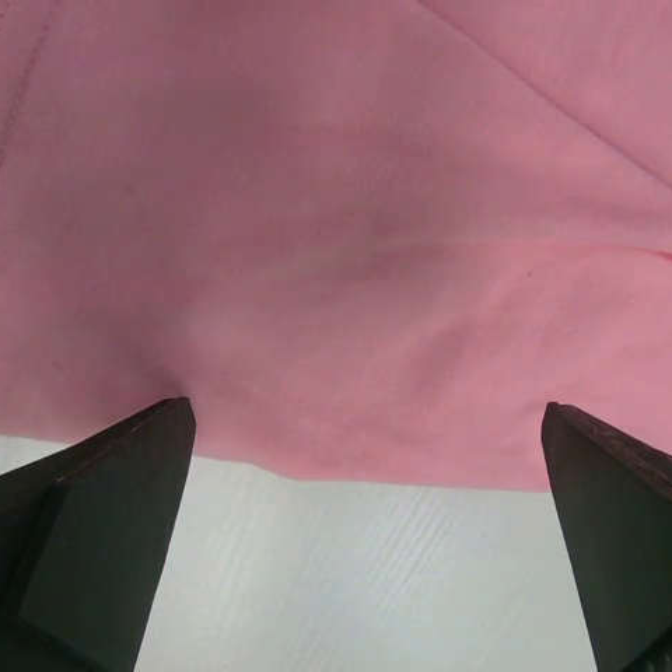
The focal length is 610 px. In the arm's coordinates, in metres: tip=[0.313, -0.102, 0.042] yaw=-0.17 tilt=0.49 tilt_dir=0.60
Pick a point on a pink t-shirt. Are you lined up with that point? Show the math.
Pink t-shirt: at (378, 220)
Spot straight below the gripper: (325, 348)
Gap right in the image ≈ 0.016 m
Gap up in the image ≈ 0.037 m
Image right, in the arm's axes = (cos(yaw), sin(yaw)) = (cos(-0.17), sin(-0.17)) = (0.986, -0.169)
Image up, in the arm's axes = (-sin(yaw), cos(yaw)) = (0.169, 0.986)
Move = gap right × image right + gap up × image up = 0.016 × (0.986, -0.169) + 0.037 × (0.169, 0.986) = (0.022, 0.034) m
Target = tip + move = (0.313, -0.102) + (0.022, 0.034) = (0.335, -0.068) m
Length of the move = √(0.022² + 0.034²) = 0.040 m
Lined up (within 0.02 m)? 0.040 ≥ 0.02, so no
